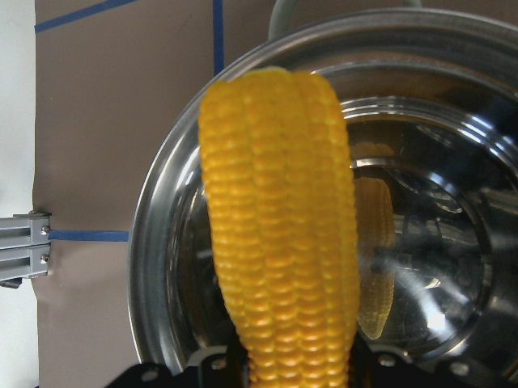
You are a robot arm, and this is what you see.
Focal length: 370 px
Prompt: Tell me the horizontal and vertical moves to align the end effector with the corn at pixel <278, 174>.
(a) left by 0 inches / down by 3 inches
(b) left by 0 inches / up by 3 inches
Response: b

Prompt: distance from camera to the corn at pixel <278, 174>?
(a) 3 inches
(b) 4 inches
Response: b

